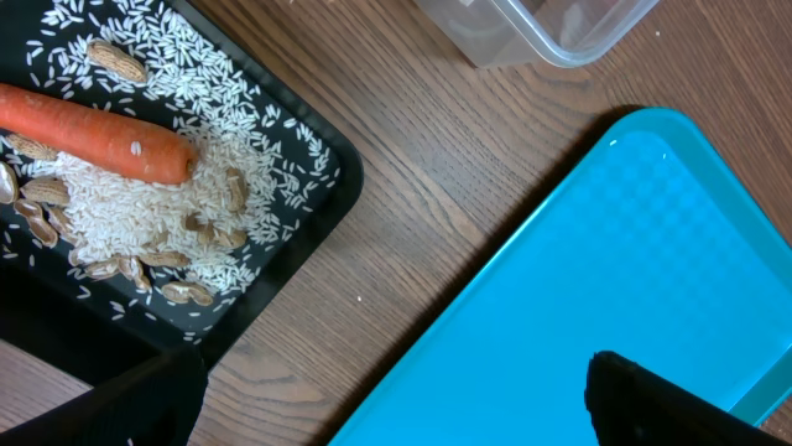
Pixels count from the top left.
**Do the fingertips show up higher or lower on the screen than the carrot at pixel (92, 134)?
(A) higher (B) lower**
(B) lower

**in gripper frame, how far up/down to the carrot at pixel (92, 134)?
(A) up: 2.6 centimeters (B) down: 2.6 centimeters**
(A) up: 2.6 centimeters

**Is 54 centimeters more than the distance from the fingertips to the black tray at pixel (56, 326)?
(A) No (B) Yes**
(B) Yes

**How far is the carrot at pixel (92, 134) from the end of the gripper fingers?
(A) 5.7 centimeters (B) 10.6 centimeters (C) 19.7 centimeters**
(C) 19.7 centimeters

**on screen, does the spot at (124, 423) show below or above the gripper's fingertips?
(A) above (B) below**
(B) below

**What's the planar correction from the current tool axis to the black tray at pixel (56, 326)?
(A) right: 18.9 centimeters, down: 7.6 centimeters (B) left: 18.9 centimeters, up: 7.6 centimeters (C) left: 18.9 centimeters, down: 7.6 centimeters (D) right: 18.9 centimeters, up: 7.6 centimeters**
(C) left: 18.9 centimeters, down: 7.6 centimeters

